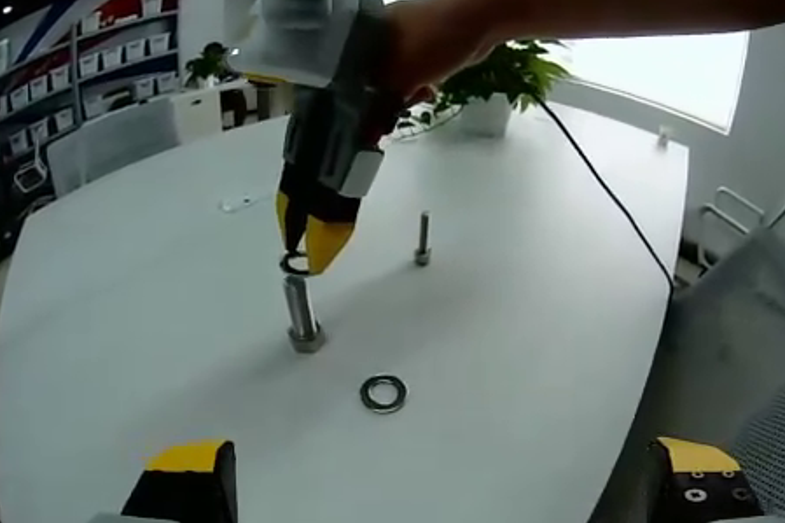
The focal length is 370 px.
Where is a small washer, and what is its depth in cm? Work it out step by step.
Pixel: (373, 382)
Endpoints: (361, 394), (406, 394)
Span in the image = 406 − 361 = 45 px
Real span ≈ 3.4 cm
Distance from the camera = focal length × real span / span in the image = 370 × 3.4 / 45 = 28.0 cm
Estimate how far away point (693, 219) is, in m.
1.29
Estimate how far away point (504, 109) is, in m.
0.89
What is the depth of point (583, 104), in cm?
218.1
